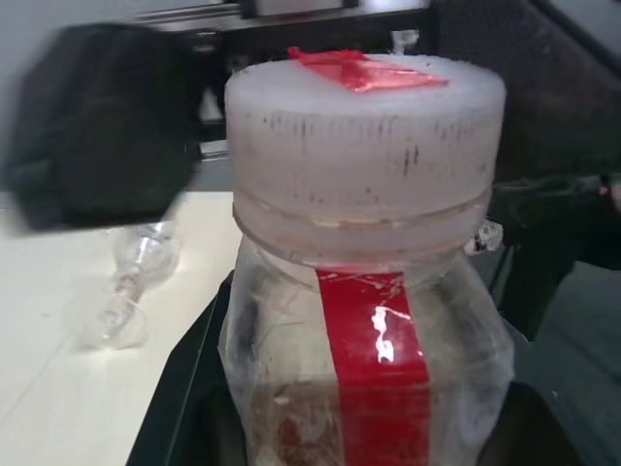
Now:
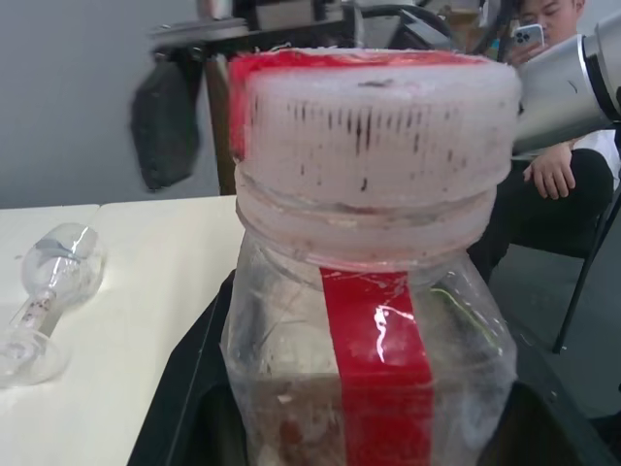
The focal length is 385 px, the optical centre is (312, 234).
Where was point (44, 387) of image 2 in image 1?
[131, 352]
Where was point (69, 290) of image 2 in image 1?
[152, 268]
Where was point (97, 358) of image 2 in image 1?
[176, 332]
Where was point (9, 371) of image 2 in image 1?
[104, 335]
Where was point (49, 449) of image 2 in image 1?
[136, 406]
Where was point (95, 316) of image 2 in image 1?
[174, 293]
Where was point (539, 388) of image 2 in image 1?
on the gripper
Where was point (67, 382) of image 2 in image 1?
[150, 349]
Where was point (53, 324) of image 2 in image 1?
[139, 298]
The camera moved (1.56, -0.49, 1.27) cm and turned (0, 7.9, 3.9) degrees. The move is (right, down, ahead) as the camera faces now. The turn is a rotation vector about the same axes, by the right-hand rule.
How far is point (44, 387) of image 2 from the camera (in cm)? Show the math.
Same point in image 1: (131, 352)
Lens distortion: too large to triangulate
Depth: about 30.9 cm
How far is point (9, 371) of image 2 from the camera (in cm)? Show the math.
Same point in image 1: (104, 335)
Lens distortion: too large to triangulate
Depth: about 32.1 cm
